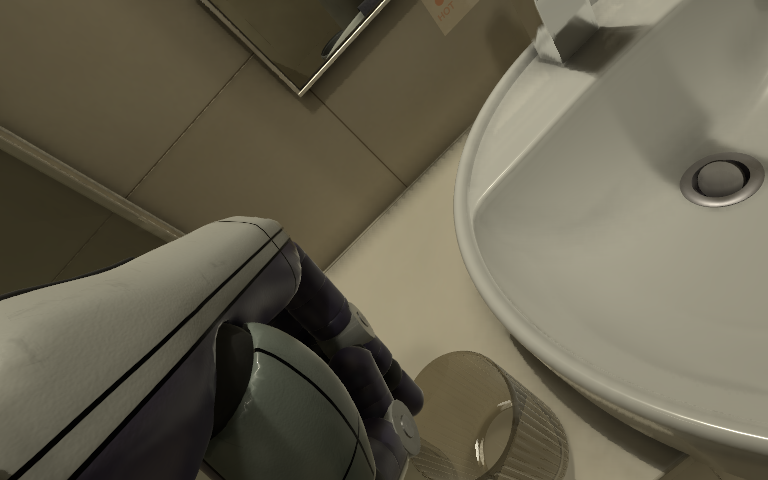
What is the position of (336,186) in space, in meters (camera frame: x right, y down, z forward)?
(-0.062, -0.070, 0.552)

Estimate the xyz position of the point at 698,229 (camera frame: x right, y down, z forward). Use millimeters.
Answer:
(281, -9, 380)

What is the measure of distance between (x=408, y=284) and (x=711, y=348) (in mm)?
280

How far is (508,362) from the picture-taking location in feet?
1.190

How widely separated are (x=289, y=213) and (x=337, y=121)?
0.133 meters

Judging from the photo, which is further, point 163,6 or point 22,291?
point 163,6

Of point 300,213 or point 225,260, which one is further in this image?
point 300,213

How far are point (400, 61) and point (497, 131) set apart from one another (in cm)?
15.7

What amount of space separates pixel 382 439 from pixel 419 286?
0.365 m

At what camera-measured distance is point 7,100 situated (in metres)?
0.391

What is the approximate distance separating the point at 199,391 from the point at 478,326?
360 millimetres

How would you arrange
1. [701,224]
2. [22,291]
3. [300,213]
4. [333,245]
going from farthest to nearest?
[333,245] > [300,213] > [701,224] > [22,291]

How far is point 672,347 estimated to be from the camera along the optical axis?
312mm

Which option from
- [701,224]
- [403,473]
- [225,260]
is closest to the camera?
[225,260]

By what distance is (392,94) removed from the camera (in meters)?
0.515

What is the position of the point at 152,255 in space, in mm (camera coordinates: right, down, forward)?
(-48, 3, 88)

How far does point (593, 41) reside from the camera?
404mm

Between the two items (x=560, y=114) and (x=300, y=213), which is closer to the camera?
(x=560, y=114)

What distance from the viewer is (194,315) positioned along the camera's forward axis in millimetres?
73

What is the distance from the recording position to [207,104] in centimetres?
45.1

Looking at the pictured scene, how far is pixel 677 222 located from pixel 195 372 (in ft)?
1.470

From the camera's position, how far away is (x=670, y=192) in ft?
1.359

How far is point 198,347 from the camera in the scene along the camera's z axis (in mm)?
70
